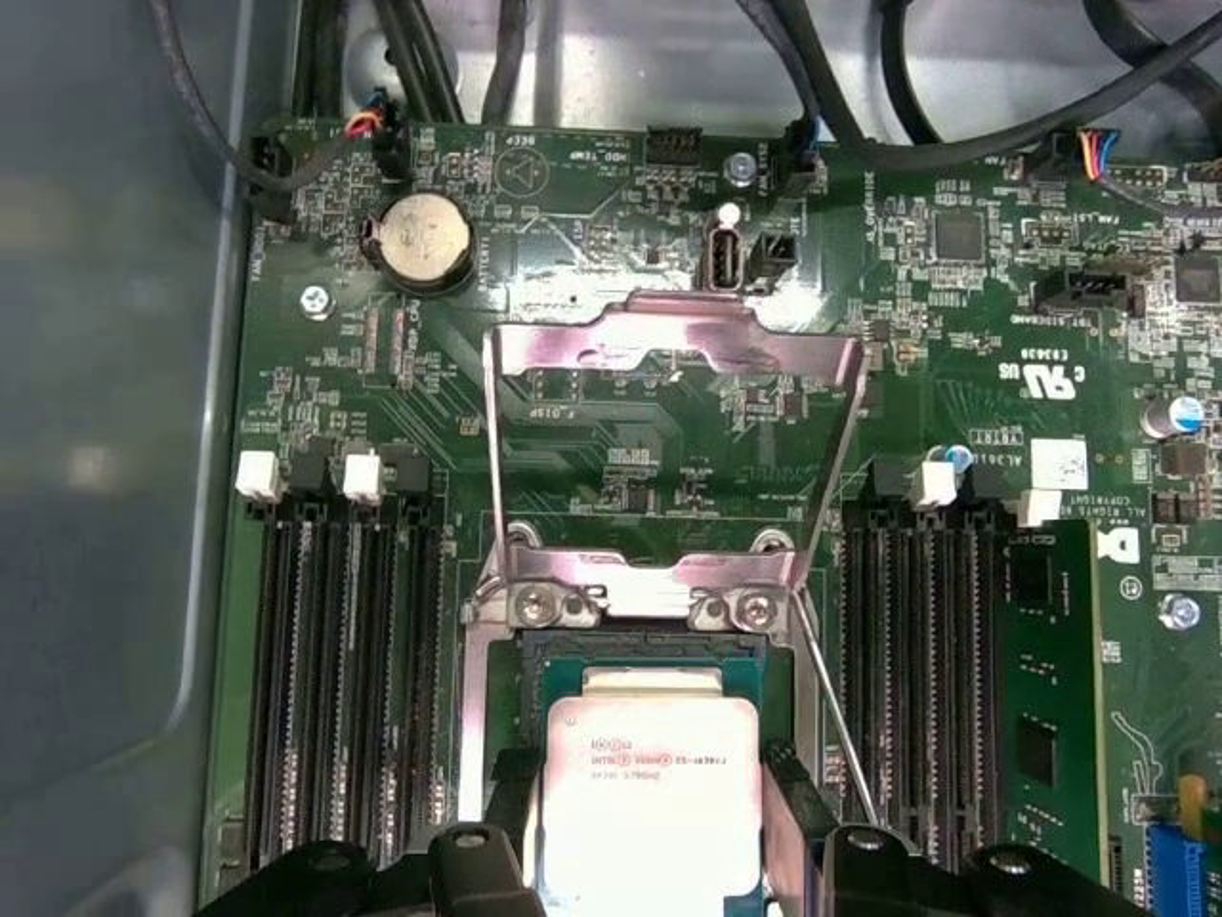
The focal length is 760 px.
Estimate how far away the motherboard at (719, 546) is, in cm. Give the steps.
Physical span ≈ 15.9 cm
Edge pixels: (711, 869), (730, 138)
Span in pixels = sqrt((730 - 711)^2 + (869 - 138)^2) = 731 px
Depth = focal length * physical span / span in pixels = 760 * 15.9 / 731 = 16.5 cm
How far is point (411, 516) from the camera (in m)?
0.153
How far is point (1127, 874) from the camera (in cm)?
16.3
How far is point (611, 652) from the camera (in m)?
0.156
